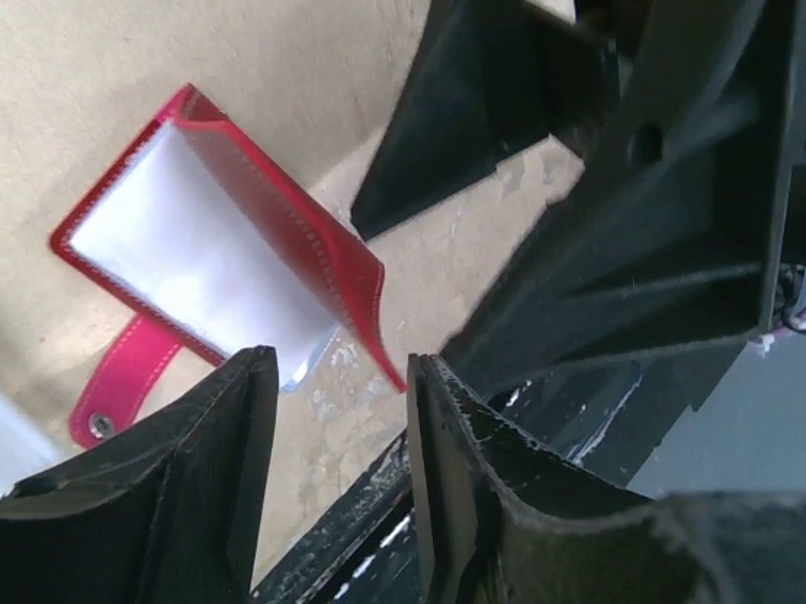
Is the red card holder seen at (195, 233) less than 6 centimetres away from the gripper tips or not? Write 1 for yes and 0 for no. 0
